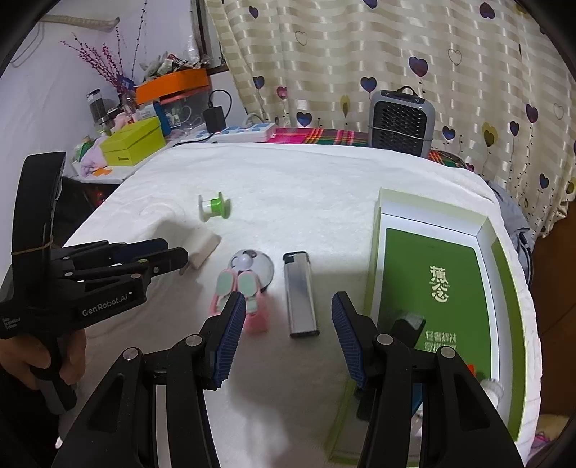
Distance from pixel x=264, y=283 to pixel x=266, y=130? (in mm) 399 mm
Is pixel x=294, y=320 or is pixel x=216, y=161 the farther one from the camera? Pixel x=216, y=161
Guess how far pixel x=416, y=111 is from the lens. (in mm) 264 mm
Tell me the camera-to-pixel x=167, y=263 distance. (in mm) 161 mm
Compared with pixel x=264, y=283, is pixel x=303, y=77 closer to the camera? Nope
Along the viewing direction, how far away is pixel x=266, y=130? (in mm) 461 mm
